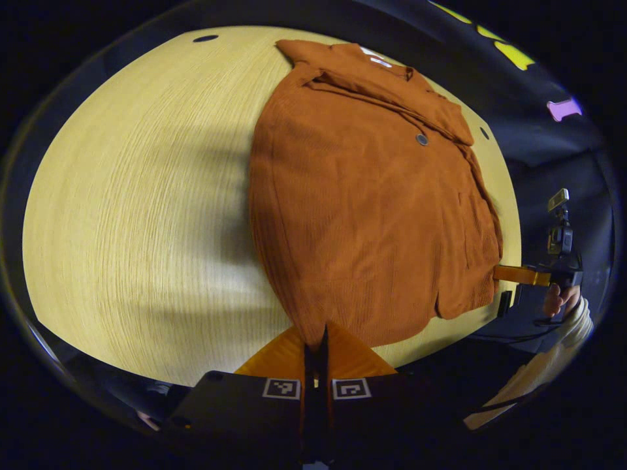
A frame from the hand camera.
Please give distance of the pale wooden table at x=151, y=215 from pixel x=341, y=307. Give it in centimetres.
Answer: 21.1 centimetres
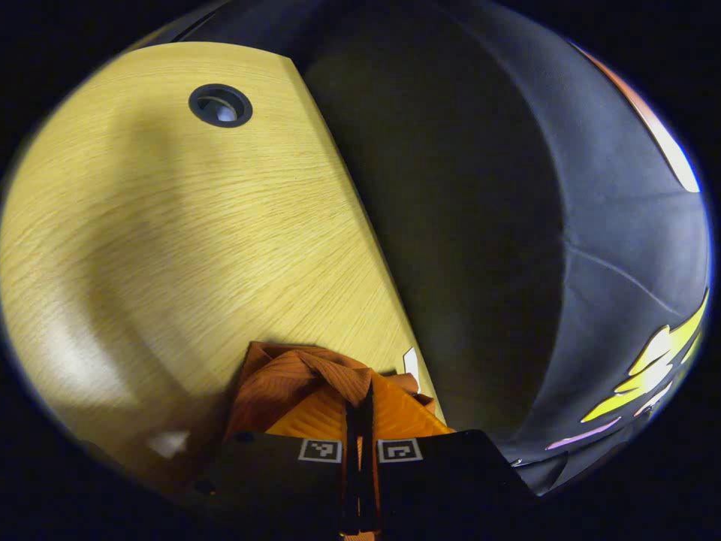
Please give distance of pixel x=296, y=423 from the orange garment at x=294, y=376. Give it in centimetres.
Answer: 3.1 centimetres
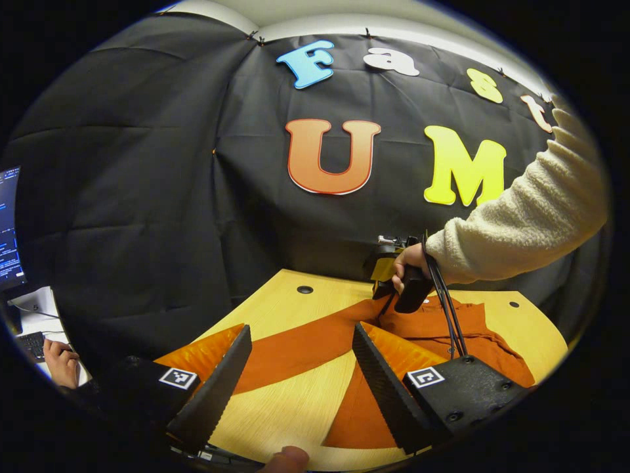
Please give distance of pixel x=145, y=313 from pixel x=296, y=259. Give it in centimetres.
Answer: 63.9 centimetres
